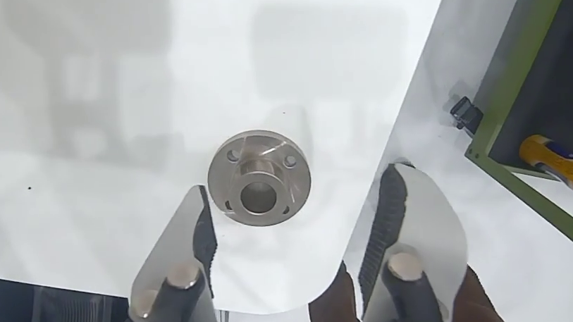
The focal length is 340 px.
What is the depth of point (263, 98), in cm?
17.0
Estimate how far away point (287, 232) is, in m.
0.21
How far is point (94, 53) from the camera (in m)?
0.16
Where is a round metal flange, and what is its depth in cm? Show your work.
Pixel: (257, 181)
Opposite edges: (207, 178), (310, 178)
Apparent span = 310 - 207 = 103 px
Actual span ≈ 5.6 cm
Depth = focal length · actual span / apparent span = 340 · 5.6 / 103 = 18.5 cm
